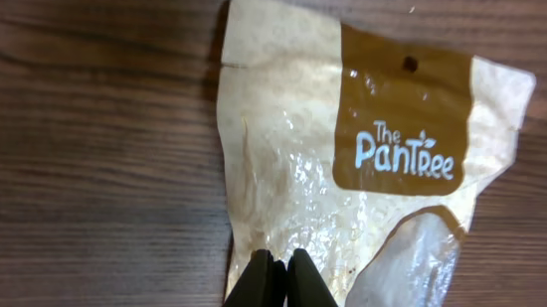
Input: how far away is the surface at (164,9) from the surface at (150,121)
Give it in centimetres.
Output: 4.4
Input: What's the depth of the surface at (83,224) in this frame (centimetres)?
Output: 14.2
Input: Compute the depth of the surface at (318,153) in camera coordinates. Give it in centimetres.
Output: 11.5
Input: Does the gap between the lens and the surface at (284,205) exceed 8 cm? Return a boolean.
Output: true
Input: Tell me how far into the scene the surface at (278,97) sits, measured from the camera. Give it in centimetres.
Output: 11.2
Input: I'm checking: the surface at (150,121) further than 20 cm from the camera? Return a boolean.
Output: false
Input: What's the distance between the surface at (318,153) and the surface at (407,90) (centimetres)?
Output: 4.8
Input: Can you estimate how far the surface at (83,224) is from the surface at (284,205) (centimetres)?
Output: 9.3
